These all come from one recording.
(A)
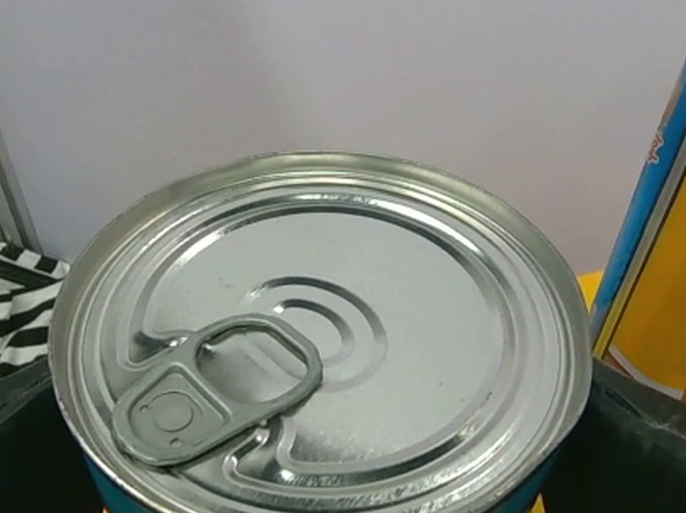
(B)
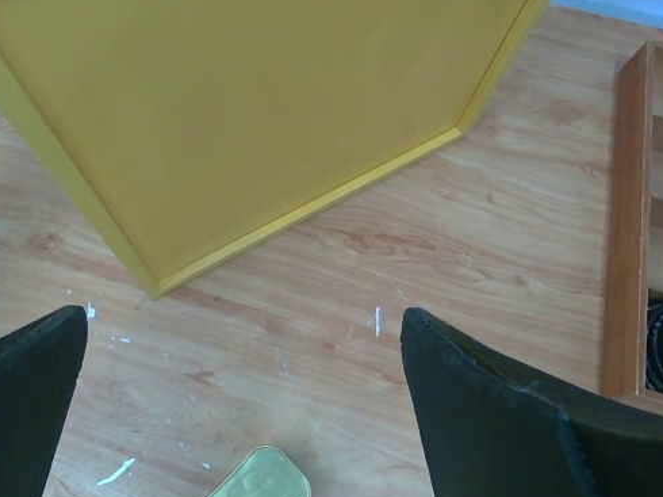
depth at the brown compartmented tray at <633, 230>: 44.4 centimeters
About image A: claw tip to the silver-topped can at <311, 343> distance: 5.1 centimeters
